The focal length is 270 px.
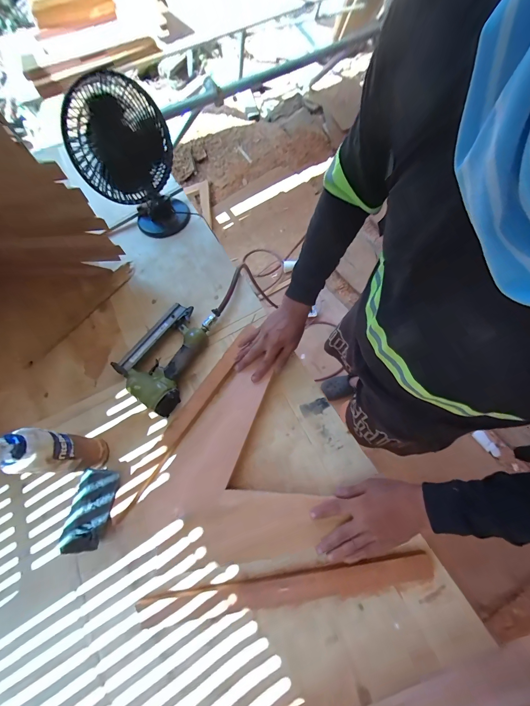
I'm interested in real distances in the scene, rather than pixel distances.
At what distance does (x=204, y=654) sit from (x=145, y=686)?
0.093 metres

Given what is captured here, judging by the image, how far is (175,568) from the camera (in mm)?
440

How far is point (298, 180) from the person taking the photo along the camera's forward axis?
6.870ft

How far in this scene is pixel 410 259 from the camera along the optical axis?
27.2 cm

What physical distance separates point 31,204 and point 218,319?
39.9cm

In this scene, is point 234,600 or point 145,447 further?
point 145,447

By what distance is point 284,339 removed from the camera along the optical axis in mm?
542

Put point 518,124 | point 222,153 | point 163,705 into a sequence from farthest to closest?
point 222,153, point 163,705, point 518,124

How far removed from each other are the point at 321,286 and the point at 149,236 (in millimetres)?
508

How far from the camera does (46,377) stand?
60.0 cm

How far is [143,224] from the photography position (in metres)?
0.765

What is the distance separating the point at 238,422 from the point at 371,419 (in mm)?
326

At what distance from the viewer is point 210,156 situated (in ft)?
7.185

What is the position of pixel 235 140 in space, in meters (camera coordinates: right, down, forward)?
(-0.242, -1.731, 2.229)

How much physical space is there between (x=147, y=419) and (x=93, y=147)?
54.0 centimetres

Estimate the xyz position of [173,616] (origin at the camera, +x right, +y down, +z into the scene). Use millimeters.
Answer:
(-142, 410, 426)

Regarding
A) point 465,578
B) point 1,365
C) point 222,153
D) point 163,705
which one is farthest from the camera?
point 222,153

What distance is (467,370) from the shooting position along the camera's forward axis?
0.875 feet

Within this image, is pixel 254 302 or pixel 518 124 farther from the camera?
pixel 254 302

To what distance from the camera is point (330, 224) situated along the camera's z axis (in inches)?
19.76

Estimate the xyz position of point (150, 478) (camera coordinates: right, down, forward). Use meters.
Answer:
(-0.211, 0.231, 0.505)

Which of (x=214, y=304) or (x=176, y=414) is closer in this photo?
(x=176, y=414)

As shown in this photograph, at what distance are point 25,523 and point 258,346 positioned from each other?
1.769 feet
